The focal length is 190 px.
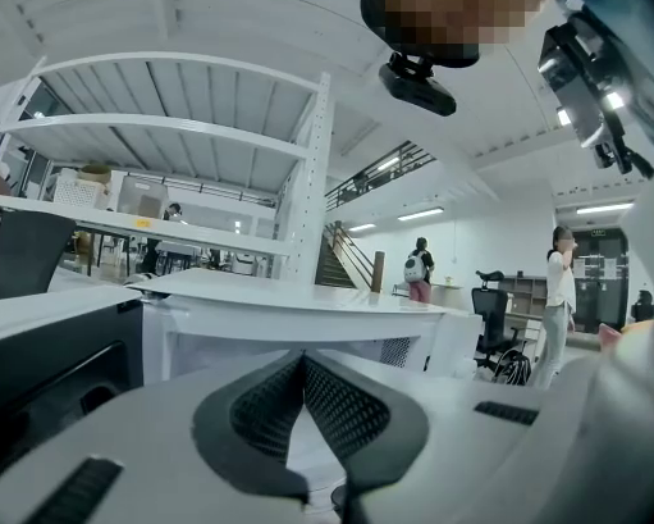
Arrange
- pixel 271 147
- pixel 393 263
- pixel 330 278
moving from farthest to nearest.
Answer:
pixel 393 263
pixel 330 278
pixel 271 147

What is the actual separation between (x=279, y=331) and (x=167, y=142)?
1.063 m

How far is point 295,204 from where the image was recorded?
809 mm

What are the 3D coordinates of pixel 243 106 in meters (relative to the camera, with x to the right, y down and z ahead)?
(-0.475, -0.942, 0.904)

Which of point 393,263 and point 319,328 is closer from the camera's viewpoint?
point 319,328

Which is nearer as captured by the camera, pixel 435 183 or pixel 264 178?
pixel 264 178

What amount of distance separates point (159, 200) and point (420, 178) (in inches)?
150.02

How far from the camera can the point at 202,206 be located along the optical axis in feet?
17.588

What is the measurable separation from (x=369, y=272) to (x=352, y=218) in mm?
1933

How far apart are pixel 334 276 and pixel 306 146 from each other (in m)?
3.762

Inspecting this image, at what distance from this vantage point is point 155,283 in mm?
122

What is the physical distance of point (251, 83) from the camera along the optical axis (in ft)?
2.416

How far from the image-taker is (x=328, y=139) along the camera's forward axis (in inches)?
50.49

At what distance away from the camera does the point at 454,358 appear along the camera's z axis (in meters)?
0.237

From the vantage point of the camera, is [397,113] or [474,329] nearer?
[474,329]

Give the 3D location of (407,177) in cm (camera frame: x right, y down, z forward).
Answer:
(155.5, -158.4, 341.7)

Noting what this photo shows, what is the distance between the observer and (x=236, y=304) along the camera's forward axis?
132mm

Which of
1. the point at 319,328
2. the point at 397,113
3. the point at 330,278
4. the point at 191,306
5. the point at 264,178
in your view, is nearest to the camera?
the point at 191,306

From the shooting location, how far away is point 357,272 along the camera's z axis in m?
4.825

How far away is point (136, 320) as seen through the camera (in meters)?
0.082

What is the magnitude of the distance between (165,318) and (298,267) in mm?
626

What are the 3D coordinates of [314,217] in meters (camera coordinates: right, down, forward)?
(-0.079, -0.288, 1.214)

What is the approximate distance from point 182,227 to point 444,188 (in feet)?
13.443
